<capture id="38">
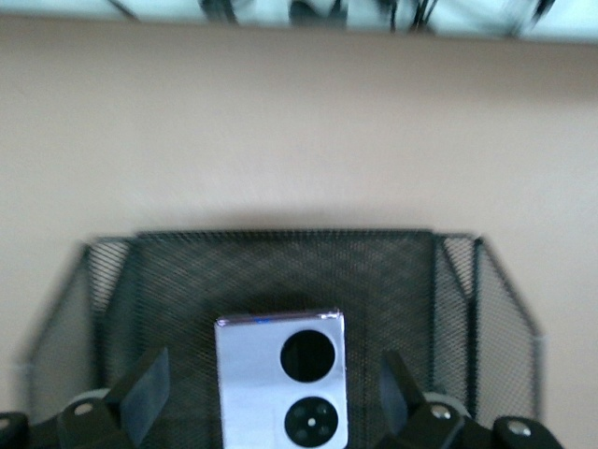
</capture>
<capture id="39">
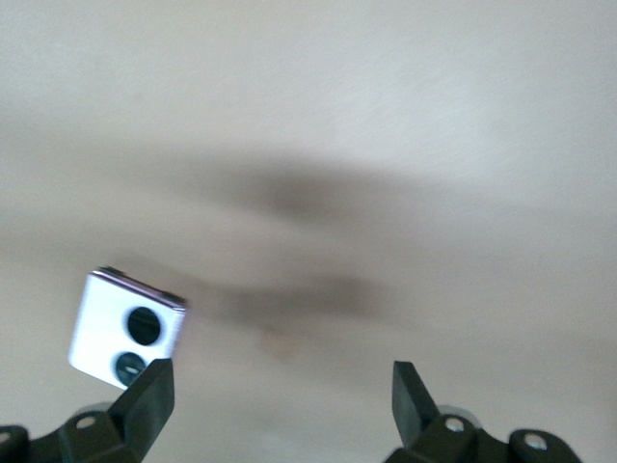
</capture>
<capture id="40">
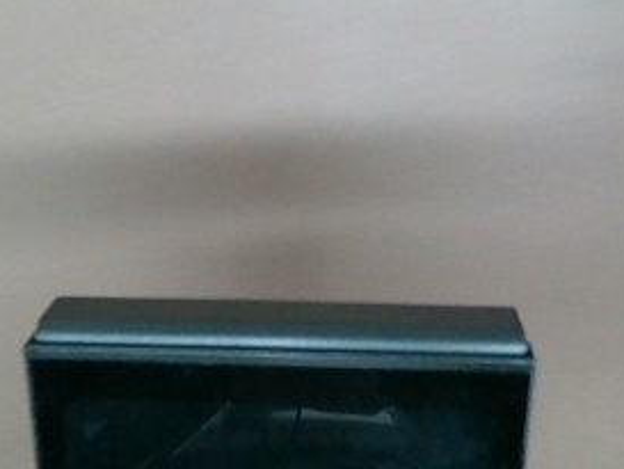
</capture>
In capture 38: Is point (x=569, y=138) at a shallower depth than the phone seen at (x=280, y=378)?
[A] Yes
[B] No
B
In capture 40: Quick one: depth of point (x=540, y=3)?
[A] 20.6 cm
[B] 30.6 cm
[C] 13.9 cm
B
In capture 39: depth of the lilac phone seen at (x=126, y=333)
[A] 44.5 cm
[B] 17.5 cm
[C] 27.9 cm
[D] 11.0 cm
C
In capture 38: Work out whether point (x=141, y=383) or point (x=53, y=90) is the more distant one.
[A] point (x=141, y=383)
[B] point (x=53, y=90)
B
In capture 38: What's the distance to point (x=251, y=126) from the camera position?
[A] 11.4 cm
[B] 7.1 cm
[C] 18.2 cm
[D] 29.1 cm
D
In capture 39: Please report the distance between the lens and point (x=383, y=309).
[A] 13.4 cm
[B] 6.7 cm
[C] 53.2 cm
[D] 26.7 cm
D
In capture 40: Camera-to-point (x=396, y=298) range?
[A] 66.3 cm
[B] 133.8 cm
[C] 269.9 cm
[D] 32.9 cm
D
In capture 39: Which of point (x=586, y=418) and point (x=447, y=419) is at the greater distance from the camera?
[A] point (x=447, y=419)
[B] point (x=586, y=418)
B
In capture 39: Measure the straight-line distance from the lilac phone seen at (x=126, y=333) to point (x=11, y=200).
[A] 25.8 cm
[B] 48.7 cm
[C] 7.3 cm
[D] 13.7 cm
D
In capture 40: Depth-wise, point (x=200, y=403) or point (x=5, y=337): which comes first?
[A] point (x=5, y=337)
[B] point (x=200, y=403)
B
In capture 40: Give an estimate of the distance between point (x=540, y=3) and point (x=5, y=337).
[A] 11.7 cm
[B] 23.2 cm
B
